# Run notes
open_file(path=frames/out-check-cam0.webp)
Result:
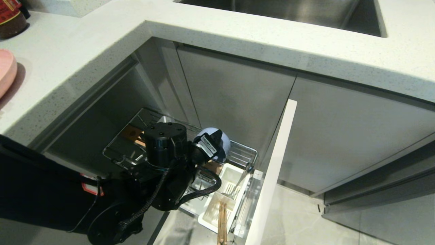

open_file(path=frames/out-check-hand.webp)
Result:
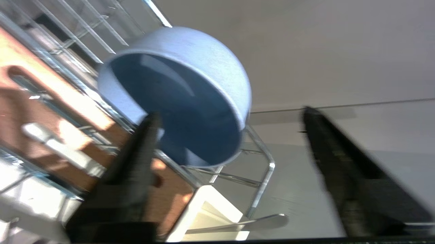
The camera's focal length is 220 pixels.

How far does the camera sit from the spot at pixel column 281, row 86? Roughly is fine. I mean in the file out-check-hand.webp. approx. 31cm
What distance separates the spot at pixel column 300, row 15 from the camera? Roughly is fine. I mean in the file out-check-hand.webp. approx. 22cm
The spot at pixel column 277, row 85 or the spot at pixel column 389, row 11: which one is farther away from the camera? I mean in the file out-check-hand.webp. the spot at pixel column 277, row 85
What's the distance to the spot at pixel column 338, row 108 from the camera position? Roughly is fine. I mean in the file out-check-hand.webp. approx. 30cm
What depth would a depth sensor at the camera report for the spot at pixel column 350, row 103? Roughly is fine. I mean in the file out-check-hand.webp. approx. 28cm
